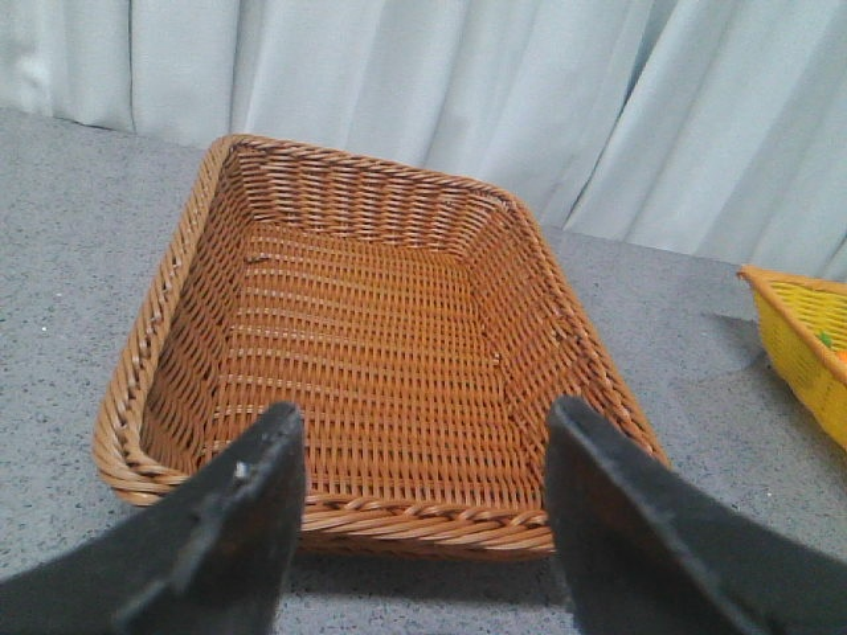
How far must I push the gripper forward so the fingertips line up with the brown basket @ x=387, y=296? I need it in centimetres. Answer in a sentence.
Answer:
Only counting the approach direction, the brown basket is forward of the fingertip plane by 32.5 centimetres.
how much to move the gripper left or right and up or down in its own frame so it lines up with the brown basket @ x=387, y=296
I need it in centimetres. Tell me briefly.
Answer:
Shift 2.1 centimetres to the left and 9.0 centimetres down.
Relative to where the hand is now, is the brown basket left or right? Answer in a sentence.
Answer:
Relative to the end effector, the brown basket falls on the left.
